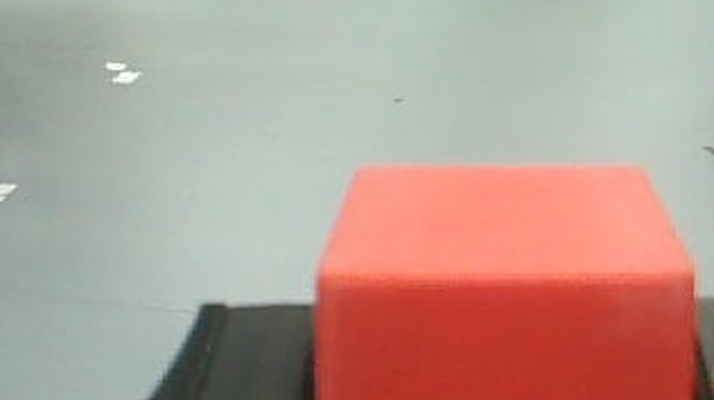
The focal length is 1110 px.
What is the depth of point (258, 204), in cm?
213.6
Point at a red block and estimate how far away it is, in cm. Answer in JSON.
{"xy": [507, 337], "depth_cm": 9.2}
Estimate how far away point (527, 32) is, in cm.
299.8
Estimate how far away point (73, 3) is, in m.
3.145
